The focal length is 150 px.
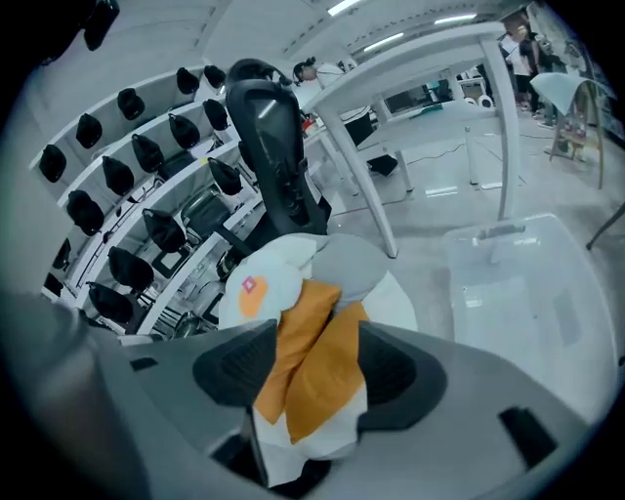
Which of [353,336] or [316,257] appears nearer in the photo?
[353,336]

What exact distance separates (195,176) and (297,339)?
1112mm

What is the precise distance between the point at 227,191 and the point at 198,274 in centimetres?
234.2

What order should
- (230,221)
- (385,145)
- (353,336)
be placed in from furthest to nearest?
(230,221)
(385,145)
(353,336)

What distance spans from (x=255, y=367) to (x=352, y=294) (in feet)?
1.260

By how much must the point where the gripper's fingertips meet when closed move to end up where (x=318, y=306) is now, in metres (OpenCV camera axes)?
(0.014, 0.107, 0.293)

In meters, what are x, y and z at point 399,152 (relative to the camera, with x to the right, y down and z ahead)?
(0.602, -0.698, 0.864)

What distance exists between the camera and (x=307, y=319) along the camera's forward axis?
0.391 m

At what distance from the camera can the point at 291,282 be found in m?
0.384

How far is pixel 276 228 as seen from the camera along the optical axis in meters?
0.577

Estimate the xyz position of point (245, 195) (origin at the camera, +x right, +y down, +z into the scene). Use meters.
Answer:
(-0.510, -0.390, 0.970)

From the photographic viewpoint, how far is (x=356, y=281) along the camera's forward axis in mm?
417

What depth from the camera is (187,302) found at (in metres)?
1.870

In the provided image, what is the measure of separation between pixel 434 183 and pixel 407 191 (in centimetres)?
23.4

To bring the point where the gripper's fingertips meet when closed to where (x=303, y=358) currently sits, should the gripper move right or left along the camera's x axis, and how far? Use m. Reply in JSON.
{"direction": "left", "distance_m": 0.032}

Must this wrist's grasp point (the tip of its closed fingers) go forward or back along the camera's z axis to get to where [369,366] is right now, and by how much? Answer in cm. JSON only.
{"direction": "back", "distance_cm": 3.3}

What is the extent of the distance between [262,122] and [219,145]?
1.284m

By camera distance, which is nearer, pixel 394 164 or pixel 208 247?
pixel 208 247

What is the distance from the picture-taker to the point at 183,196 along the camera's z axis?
88.5 centimetres

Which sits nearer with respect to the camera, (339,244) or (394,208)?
(339,244)

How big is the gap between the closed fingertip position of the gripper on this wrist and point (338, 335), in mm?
239

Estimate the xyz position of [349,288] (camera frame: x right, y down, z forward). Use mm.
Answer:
(97, 114, 419)

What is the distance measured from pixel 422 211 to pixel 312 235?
0.794 m

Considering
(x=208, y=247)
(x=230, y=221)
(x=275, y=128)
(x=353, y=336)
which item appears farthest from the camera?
(x=230, y=221)

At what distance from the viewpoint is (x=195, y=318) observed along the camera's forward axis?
0.791 m

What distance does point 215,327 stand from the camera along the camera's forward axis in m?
0.883

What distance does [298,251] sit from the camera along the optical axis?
545 millimetres
